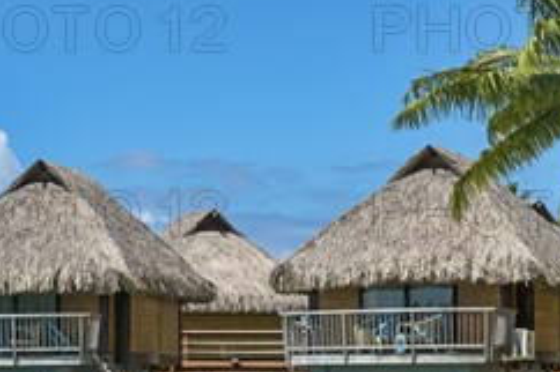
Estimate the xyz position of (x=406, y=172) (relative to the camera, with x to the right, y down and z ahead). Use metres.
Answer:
(2.25, -0.25, 32.56)

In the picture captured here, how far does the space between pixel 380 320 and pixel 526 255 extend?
2.65m

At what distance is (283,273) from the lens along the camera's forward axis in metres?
31.3

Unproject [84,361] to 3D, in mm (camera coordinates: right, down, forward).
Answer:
(-3419, 3078, 31577)

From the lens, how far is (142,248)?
1375 inches

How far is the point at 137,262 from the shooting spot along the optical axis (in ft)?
110

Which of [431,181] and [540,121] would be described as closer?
[540,121]

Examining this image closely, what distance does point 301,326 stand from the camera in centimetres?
2981

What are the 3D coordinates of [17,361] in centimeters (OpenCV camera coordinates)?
(-460, 309, 3156)

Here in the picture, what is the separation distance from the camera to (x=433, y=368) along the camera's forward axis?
28.2 metres

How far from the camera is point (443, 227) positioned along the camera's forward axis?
100ft

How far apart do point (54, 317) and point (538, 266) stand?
8376 mm

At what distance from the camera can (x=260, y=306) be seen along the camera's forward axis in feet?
136

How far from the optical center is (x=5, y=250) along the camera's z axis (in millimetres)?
33092

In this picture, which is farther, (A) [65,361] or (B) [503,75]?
(A) [65,361]

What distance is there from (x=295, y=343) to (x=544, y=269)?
4.29m

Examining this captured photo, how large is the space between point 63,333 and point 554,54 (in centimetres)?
1085

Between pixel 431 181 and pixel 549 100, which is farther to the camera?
pixel 431 181

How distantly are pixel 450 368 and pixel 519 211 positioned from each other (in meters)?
5.03

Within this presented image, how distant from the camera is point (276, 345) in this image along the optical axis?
39979mm

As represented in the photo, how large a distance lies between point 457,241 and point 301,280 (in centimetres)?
275
